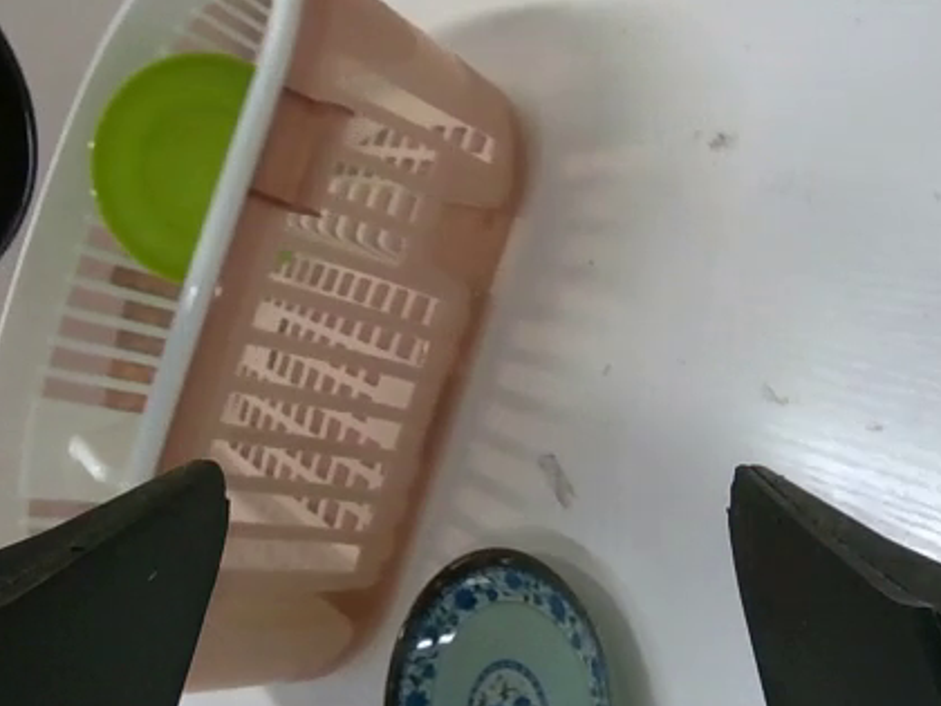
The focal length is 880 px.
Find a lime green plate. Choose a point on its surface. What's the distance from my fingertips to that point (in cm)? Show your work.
Where the fingertips would meet: at (473, 483), depth ~ 14.9 cm
Lime green plate: at (175, 164), depth ~ 55.7 cm
Forward = object depth - fingertip depth = 55.7 - 14.9 = 40.8 cm
Right of the fingertips ~ -20.5 cm
Down from the fingertips ~ -15.0 cm
Total distance = sqrt(forward**2 + right**2 + down**2) = sqrt(40.8**2 + (-20.5)**2 + (-15.0)**2) = 48.1 cm
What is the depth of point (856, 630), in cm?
9.5
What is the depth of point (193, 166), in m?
0.563
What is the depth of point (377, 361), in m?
0.426
